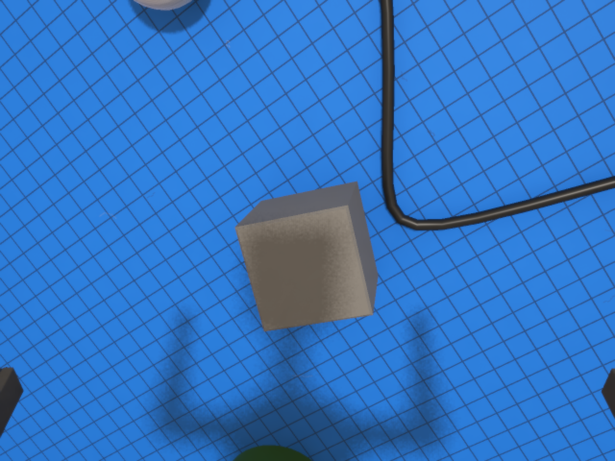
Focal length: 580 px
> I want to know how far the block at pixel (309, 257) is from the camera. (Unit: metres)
0.229m.
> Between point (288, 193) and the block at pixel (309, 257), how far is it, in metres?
0.051m.
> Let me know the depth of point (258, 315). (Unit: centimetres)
29.2cm.
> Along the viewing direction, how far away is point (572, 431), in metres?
0.282m.
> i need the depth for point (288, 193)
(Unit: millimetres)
271mm.
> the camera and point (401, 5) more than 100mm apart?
Yes.
